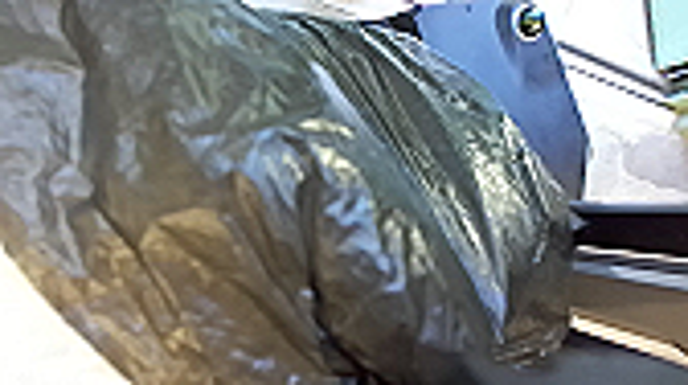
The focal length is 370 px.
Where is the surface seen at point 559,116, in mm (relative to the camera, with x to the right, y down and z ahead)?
(334, -118, 577)

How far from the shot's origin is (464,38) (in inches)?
20.81

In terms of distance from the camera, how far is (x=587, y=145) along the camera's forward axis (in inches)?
23.28

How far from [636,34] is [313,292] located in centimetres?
132.3

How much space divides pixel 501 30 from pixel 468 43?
57 millimetres

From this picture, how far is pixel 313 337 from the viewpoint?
0.129 m

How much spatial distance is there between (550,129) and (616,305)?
0.441 meters

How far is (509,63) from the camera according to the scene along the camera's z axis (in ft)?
1.790

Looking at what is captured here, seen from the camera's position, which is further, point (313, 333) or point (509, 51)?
point (509, 51)

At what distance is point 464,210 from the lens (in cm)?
14.2

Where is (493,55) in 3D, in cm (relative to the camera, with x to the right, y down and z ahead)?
(21.6, -19.9, 53.6)

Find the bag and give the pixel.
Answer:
(350,206)

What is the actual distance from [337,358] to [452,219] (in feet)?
0.213

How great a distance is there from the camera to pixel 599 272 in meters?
0.188

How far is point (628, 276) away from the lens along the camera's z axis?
0.591 feet

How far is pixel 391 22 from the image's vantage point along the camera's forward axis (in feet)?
1.661
